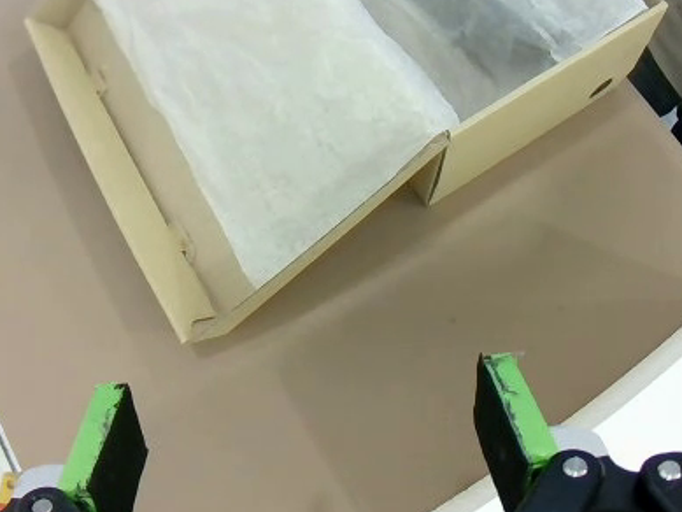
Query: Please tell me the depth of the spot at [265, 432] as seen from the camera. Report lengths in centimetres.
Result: That's 43.4 cm.
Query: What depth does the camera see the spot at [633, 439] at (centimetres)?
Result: It's 29.7 cm away.
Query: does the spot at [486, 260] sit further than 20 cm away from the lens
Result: yes
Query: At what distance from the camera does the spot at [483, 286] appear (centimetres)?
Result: It's roughly 46.1 cm from the lens.
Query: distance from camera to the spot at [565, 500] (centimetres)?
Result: About 9.1 cm from the camera.
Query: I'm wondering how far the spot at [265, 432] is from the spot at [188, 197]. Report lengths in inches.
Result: About 7.2 in.
